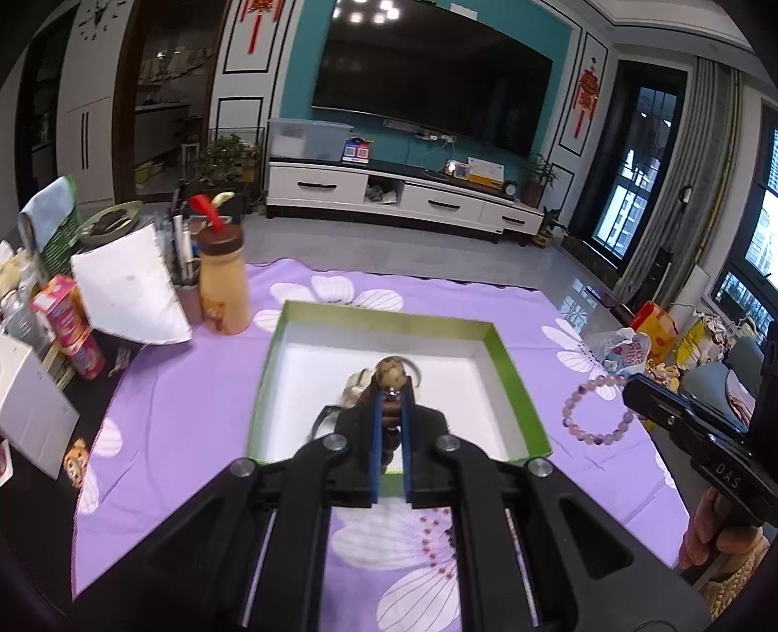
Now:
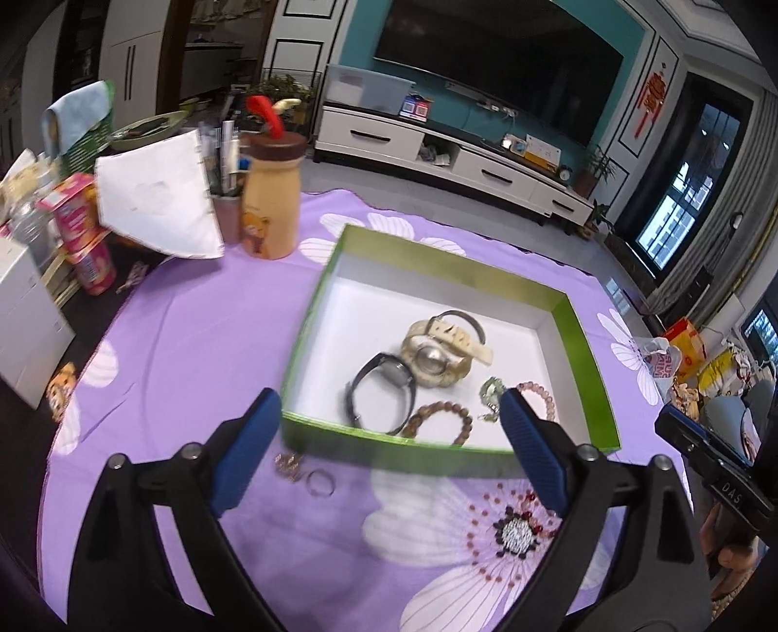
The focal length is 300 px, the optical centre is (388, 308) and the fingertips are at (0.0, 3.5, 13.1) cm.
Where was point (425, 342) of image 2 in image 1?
[362, 390]
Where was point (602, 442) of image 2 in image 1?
[536, 448]
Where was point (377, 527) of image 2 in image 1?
[344, 541]
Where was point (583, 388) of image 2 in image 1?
[514, 403]
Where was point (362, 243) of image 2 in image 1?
[303, 313]
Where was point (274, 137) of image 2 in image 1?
[217, 233]
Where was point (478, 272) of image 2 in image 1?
[411, 320]
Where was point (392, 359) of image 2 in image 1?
[337, 408]
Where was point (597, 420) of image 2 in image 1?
[529, 429]
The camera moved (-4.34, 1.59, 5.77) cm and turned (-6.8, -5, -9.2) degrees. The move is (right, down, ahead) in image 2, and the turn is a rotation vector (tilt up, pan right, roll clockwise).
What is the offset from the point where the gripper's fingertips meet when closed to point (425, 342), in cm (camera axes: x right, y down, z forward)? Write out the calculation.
Match in image 1: (362, 390)
Lens distortion: small
With the camera's turn undone = (362, 390) rotated by (6.8, 5, 9.2) degrees = (379, 350)
Parallax in x = 379 - 425 = -46 px
Pixels from centre = 379 - 388 = -9 px
Depth = (focal length · move right - pixels from centre · move ahead) / parallax = (300 · (-4.34) - (-9) · 5.77) / (-46) = (-1302 - (-51.93)) / (-46) = -1250.07 / (-46) = 27.2 cm
Right of the camera = (x - centre x) · depth / focal length = (425 - 388) · 27.2 / 300 = 3.4 cm
Down from the camera = (y - centre y) · depth / focal length = (342 - 308) · 27.2 / 300 = 3.1 cm
From the fingertips = (right, down, depth) - fingertips = (3.4, 3.1, 27.2) - (0.0, 3.5, 13.1) = (3.4, -0.4, 14.1) cm
Is that point where the fingertips would close? no
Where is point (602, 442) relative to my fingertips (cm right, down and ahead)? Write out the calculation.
Match in image 1: (536, 448)
Lens distortion: too large to triangulate
Estimated depth ≈ 20.2 cm
Right of the camera ≈ 19.7 cm
Down from the camera ≈ 12.4 cm
From the fingertips = (right, down, depth) - fingertips = (19.7, 12.4, 20.2) - (0.0, 3.5, 13.1) = (19.7, 8.9, 7.1) cm
Is that point where the fingertips would close? no
